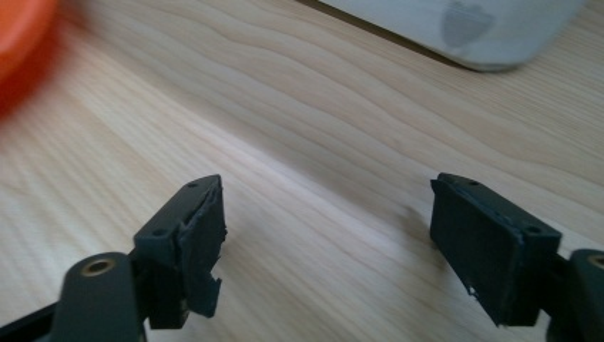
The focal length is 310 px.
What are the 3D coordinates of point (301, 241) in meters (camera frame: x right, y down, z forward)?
(0.000, 0.024, 0.106)

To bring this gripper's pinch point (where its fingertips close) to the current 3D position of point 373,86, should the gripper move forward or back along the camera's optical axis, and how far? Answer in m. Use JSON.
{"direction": "forward", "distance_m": 0.022}

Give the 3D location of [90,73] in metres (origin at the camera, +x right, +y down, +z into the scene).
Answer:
(-0.100, -0.046, 0.146)

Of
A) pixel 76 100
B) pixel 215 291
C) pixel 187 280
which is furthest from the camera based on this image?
pixel 76 100

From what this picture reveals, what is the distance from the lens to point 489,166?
115mm

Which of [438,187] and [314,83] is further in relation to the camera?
[314,83]

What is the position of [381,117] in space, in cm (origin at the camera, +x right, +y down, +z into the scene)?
(3.3, -2.2, 12.7)

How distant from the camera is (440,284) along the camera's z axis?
0.321 feet

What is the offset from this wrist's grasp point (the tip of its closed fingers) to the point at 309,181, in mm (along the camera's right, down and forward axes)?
(-6, -2, 3)

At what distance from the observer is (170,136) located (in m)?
0.127

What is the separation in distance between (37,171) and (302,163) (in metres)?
0.106

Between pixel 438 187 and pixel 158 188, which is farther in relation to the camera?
pixel 158 188

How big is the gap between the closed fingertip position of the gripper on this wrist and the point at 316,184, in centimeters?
0.4

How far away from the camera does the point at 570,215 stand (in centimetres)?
10.6

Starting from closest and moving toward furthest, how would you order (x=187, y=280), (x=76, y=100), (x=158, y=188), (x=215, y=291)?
(x=187, y=280) < (x=215, y=291) < (x=158, y=188) < (x=76, y=100)

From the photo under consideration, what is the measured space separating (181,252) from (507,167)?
11.6 centimetres

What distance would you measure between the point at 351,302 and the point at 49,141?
13.6 cm

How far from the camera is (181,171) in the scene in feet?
0.394

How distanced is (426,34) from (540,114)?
2.22 inches

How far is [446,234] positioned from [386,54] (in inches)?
3.69

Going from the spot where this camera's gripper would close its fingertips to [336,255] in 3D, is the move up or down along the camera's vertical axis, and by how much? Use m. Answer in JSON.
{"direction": "down", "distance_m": 0.022}

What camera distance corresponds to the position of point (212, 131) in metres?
0.127

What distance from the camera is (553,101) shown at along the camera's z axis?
0.127 metres

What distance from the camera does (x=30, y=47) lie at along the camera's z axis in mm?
135

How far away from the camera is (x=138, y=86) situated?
0.141 metres

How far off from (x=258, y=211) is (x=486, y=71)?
115 millimetres

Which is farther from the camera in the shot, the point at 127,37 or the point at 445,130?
the point at 127,37
